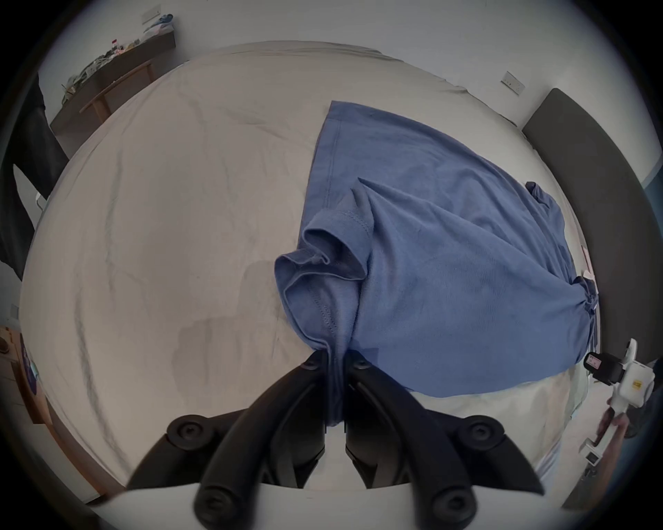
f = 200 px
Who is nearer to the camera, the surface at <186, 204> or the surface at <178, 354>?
surface at <178, 354>
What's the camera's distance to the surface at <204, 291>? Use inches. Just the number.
4.9
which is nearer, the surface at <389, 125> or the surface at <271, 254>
surface at <271, 254>
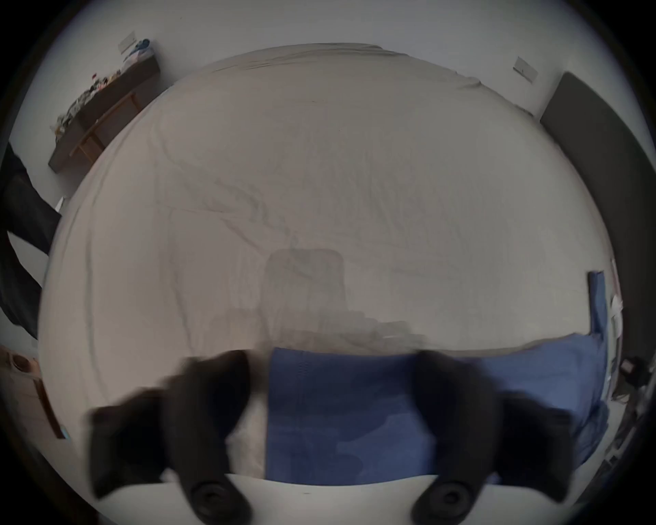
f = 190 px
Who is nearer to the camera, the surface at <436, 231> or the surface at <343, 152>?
surface at <436, 231>
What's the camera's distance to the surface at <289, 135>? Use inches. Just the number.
7.1
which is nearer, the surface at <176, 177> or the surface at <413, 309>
surface at <413, 309>
